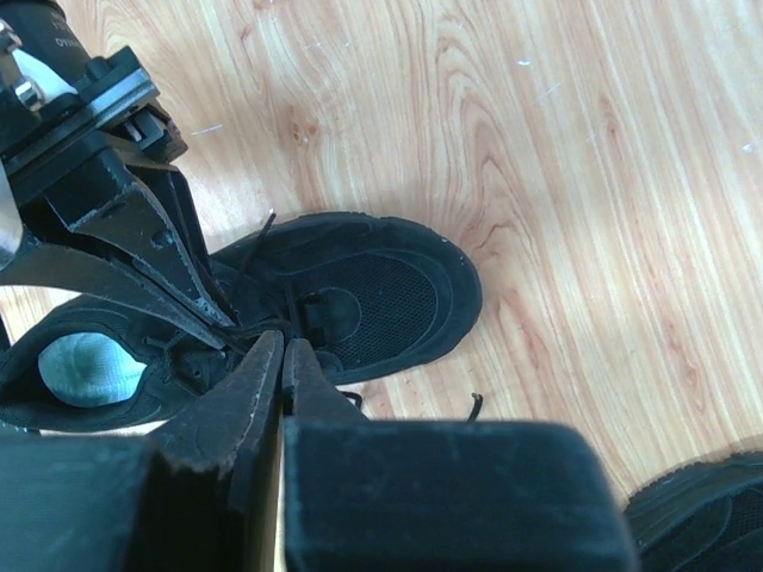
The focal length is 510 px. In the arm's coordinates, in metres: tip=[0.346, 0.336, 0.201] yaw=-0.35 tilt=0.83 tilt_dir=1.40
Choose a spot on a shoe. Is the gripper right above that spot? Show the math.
Shoe: pixel (723, 517)
Going straight down, the gripper lands at: (342, 303)
Gap right in the image: about 0.188 m
Gap up in the image: about -0.109 m
Image right, in the arm's axes = (cos(yaw), sin(yaw)) = (cos(-0.35), sin(-0.35)) = (0.939, -0.343)
Image up, in the arm's axes = (-sin(yaw), cos(yaw)) = (0.343, 0.939)
Move = gap right * image right + gap up * image up = 0.188 * (0.939, -0.343) + (-0.109) * (0.343, 0.939) = (0.139, -0.167) m
Goal = tip + move = (0.346, 0.336) + (0.139, -0.167) = (0.485, 0.169) m
Distance to move = sqrt(0.139^2 + (-0.167)^2) = 0.217 m
Lined up (within 0.02 m)? 0.217 >= 0.02, so no
